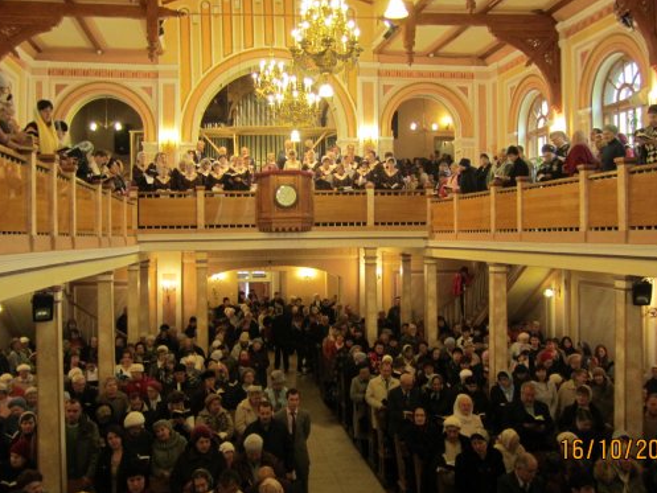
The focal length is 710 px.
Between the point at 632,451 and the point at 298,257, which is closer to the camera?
the point at 632,451

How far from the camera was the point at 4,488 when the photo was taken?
7.49 metres

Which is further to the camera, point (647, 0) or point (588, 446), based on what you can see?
point (647, 0)

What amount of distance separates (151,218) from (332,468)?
24.1ft

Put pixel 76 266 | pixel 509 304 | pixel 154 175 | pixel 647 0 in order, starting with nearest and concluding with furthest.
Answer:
pixel 76 266 < pixel 647 0 < pixel 154 175 < pixel 509 304

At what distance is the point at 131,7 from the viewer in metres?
16.4

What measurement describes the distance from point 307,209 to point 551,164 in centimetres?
624

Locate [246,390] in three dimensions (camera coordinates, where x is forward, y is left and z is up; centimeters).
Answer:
(998, 115, -201)

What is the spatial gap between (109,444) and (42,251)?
232 centimetres

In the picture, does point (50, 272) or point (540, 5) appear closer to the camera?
point (50, 272)

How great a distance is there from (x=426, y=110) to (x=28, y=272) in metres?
23.3

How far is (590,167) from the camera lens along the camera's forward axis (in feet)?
31.2

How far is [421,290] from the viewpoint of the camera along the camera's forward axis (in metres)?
22.3

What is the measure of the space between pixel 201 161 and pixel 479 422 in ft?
31.8

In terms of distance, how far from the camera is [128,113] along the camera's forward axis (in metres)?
27.3

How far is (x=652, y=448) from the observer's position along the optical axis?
8553 millimetres

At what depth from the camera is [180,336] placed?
14.9 m

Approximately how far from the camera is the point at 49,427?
8.23 metres

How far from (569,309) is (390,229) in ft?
15.6

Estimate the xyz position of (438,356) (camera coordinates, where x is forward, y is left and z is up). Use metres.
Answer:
(13.19, -2.02, -2.01)

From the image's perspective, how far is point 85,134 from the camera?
2746 cm

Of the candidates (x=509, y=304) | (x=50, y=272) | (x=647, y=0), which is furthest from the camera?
(x=509, y=304)

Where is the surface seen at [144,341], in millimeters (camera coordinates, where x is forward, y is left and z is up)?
(15187, 3922, -2028)
